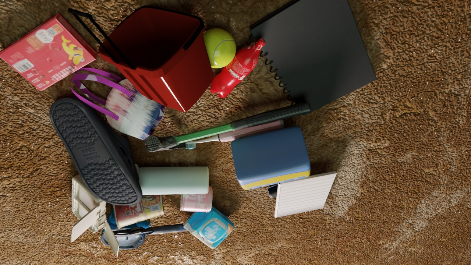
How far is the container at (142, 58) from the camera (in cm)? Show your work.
Opposite edges: (69, 8), (187, 111)
Physical span across the view ≈ 23.0 cm
Span in the image = √((187 - 69)² + (111 - 8)²) = 157 px
Focal length ≈ 340 px
Depth = focal length · physical span / span in the image = 340 · 23.0 / 157 = 49.8 cm
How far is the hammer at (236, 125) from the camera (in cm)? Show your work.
Opposite edges: (146, 145), (310, 109)
Physical span across the view ≈ 33.6 cm
Span in the image = √((310 - 146)² + (145 - 109)²) = 168 px
Depth = focal length · physical span / span in the image = 340 · 33.6 / 168 = 68.0 cm
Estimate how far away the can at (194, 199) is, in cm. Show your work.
Opposite edges: (180, 199), (212, 199)
Physical span across the view ≈ 8.1 cm
Span in the image = 212 - 180 = 32 px
Depth = focal length · physical span / span in the image = 340 · 8.1 / 32 = 86.1 cm
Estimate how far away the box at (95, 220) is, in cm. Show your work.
Opposite edges: (73, 176), (117, 256)
Physical span across the view ≈ 21.0 cm
Span in the image = √((117 - 73)² + (256 - 176)²) = 91 px
Depth = focal length · physical span / span in the image = 340 · 21.0 / 91 = 78.5 cm
